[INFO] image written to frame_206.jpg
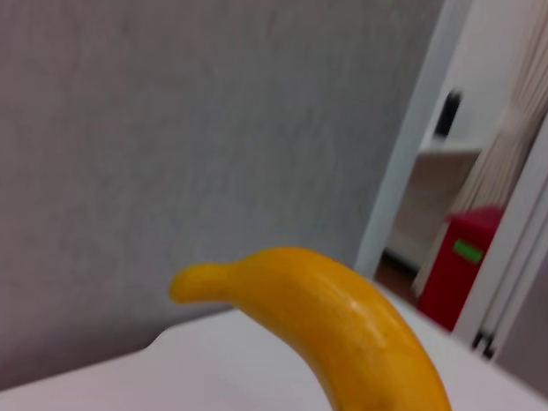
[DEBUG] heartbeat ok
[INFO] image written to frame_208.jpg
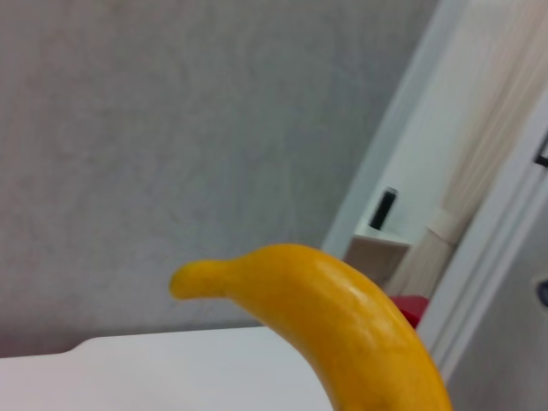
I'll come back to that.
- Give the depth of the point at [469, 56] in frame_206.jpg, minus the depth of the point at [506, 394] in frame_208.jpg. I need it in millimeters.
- 1458 mm
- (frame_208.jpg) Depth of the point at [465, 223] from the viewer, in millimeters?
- 2706 mm
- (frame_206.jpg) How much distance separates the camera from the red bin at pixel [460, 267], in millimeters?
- 2167 mm
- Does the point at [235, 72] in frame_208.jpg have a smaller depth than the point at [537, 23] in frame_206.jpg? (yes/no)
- Yes
